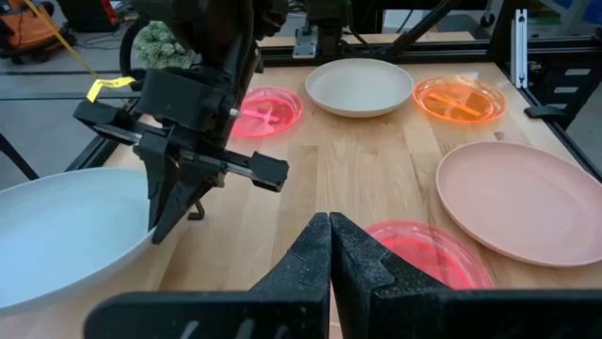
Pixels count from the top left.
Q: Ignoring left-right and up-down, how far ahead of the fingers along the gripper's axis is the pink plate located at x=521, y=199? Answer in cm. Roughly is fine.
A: Roughly 25 cm.
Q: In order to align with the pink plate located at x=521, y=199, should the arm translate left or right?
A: Right.
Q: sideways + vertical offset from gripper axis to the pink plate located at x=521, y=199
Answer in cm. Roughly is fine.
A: Right 26 cm, then down 11 cm.
